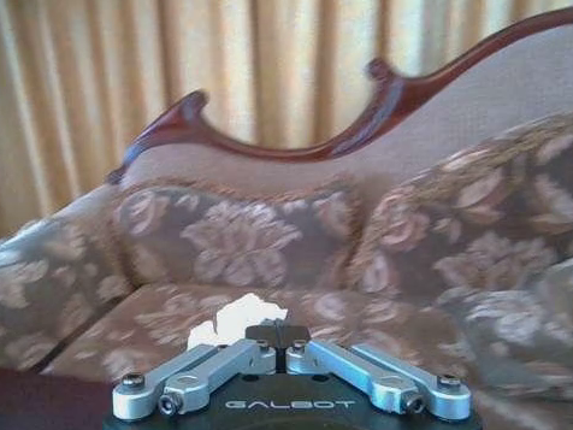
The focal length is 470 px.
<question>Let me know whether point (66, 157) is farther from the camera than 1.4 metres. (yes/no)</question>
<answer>yes</answer>
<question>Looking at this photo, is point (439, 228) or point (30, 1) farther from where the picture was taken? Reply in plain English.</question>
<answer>I'd go with point (30, 1).</answer>
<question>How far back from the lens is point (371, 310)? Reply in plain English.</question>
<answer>Close to 1.16 metres.</answer>
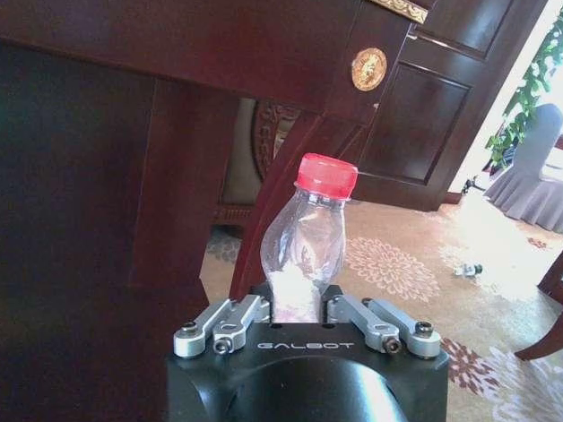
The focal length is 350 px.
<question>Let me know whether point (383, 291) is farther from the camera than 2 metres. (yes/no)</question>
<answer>no</answer>
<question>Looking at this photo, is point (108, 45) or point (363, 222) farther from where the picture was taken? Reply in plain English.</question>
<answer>I'd go with point (363, 222).</answer>
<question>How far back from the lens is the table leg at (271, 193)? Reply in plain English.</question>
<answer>Close to 0.46 metres.</answer>
